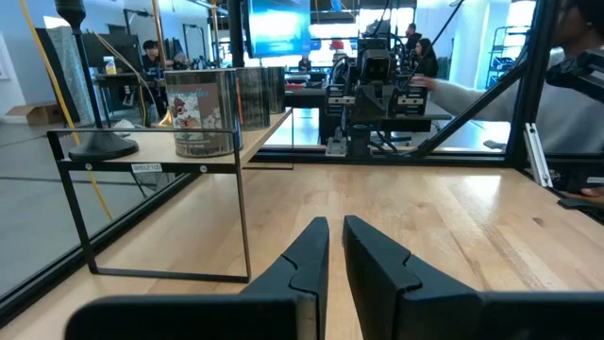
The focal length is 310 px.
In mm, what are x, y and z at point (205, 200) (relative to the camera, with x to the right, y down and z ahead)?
(-187, 51, 577)

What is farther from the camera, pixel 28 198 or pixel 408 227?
pixel 28 198

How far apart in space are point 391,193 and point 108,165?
1.537 ft

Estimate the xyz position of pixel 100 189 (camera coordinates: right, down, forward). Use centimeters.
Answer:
(-192.6, 15.0, 286.0)

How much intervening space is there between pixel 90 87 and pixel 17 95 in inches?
252.26

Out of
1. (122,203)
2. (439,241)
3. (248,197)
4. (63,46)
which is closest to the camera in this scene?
(439,241)

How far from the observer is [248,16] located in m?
1.059

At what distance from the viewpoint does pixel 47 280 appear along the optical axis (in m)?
0.347

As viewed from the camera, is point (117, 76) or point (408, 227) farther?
point (117, 76)

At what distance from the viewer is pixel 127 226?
47.6 cm

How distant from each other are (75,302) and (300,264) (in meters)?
0.380

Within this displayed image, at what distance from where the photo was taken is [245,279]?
361 millimetres

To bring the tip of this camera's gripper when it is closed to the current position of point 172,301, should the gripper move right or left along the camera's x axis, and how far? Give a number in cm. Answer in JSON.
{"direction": "left", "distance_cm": 2.6}

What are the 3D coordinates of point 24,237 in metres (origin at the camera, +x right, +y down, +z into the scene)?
(-1.923, 0.439, 2.074)

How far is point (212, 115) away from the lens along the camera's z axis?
0.315 meters

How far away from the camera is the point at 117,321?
0.119ft

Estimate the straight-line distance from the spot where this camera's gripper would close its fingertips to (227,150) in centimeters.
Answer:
24.1

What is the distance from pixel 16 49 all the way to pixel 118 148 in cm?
636.0

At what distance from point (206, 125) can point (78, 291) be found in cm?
24.6

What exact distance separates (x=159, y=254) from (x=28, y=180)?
12.254 ft

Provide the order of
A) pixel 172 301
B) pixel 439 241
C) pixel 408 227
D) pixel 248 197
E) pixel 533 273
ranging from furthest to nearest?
pixel 248 197, pixel 408 227, pixel 439 241, pixel 533 273, pixel 172 301

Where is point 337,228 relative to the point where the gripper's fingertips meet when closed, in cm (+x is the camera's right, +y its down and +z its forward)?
(4.1, 6.6, 36.5)

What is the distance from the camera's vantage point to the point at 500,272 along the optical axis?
365 millimetres

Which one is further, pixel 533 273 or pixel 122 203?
pixel 122 203

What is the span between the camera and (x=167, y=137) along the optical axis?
42.6cm

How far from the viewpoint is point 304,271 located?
0.217 feet

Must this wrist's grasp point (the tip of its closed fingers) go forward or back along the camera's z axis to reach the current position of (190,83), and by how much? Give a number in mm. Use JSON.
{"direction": "forward", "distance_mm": 190}
